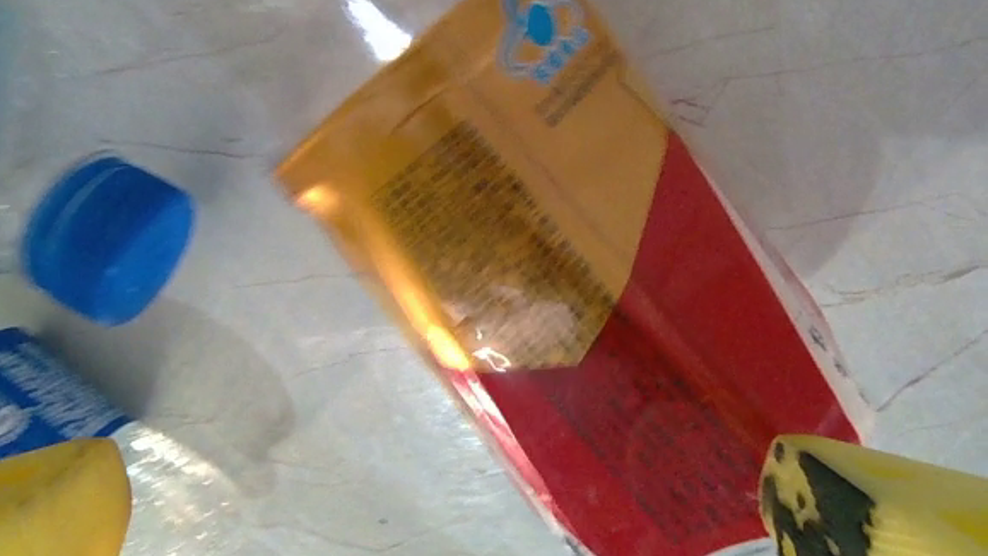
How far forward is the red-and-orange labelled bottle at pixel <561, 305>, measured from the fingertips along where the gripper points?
1.1 cm
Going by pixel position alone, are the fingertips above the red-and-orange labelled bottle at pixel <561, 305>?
No
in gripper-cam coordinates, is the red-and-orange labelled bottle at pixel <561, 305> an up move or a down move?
Up
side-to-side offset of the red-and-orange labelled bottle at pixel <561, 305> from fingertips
1.6 cm right
